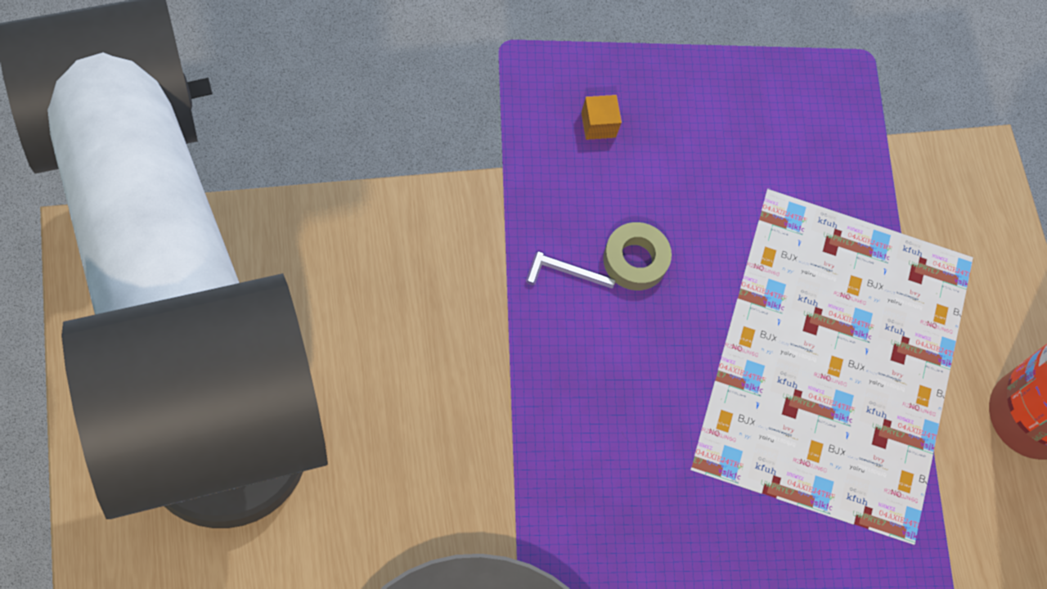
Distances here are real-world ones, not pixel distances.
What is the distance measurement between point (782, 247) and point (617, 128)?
195 mm

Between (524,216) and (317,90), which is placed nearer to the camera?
(524,216)

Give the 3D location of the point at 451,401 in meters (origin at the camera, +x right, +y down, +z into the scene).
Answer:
(-0.064, 0.095, 1.287)

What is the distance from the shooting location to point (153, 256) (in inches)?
31.66

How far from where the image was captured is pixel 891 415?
1.328 metres

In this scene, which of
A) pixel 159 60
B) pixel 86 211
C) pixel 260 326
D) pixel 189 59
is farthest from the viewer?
pixel 189 59

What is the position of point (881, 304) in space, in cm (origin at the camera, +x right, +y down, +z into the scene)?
(34.0, 1.0, 137.0)

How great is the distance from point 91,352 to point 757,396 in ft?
2.426

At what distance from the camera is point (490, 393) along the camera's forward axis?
129.4 cm

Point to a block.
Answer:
[601,117]

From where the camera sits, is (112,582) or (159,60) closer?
(159,60)

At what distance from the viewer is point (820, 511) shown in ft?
4.220

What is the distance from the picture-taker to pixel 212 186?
2.030m

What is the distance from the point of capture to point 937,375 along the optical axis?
134.9cm

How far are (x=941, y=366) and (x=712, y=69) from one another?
1.208 feet

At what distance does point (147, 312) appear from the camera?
74.8 centimetres

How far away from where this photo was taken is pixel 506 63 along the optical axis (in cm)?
142.3

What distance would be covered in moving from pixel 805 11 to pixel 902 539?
3.863ft

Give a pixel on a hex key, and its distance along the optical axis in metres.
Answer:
(564, 268), 1.339 metres
